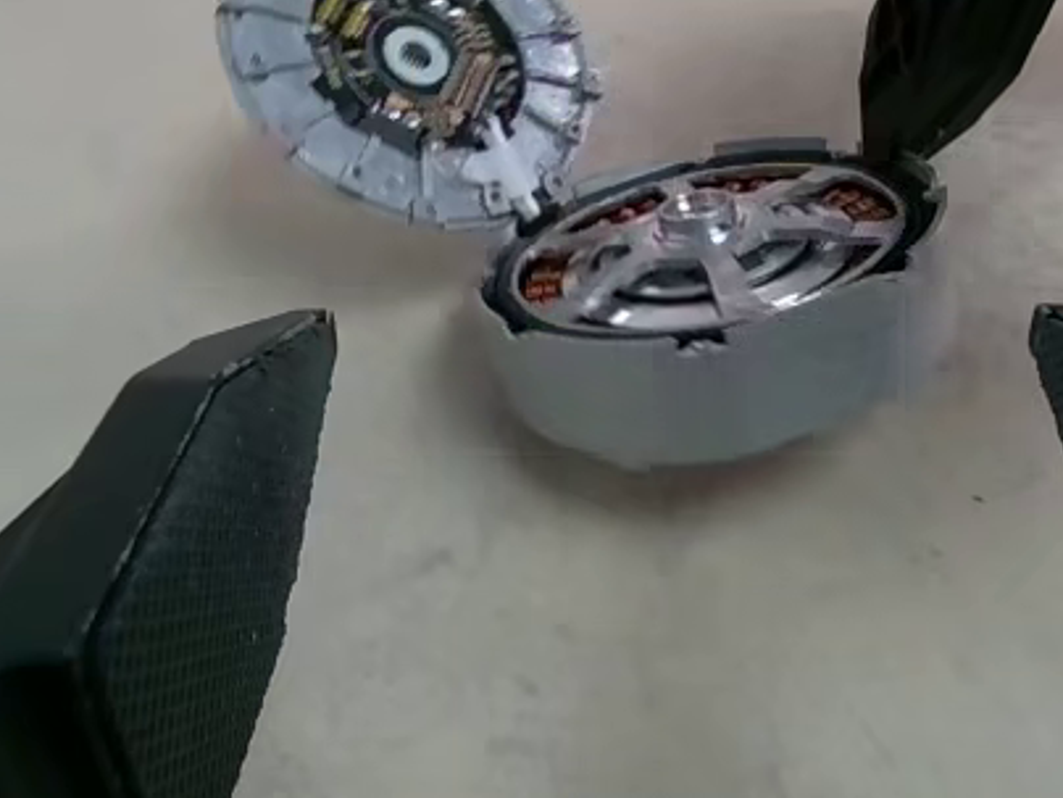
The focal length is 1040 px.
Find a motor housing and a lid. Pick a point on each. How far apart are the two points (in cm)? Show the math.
Motor housing: at (706, 354), depth ≈ 16.8 cm
Lid: at (409, 51), depth ≈ 22.4 cm
Gap across the image ≈ 8.2 cm
Depth gap = 22.4 − 16.8 = 5.6 cm
Total distance = √(gap across the image² + depth gap²) = √(8.2² + 5.6²) = 9.9 cm
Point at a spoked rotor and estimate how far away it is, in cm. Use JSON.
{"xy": [706, 238], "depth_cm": 19.6}
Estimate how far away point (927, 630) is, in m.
0.17
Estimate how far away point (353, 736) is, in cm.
15.4
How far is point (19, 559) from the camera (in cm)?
6.1
